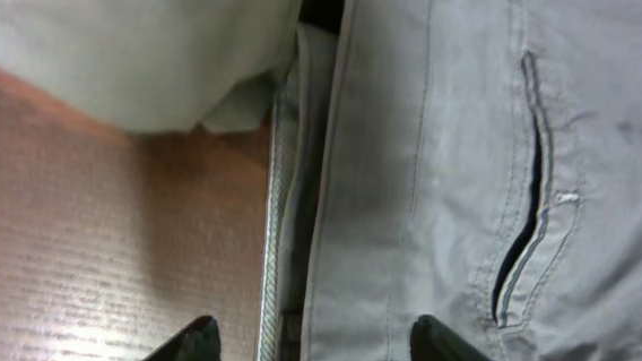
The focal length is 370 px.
Distance from the claw tips to the grey fabric at (141,60) is estimated at 9.5 centimeters.
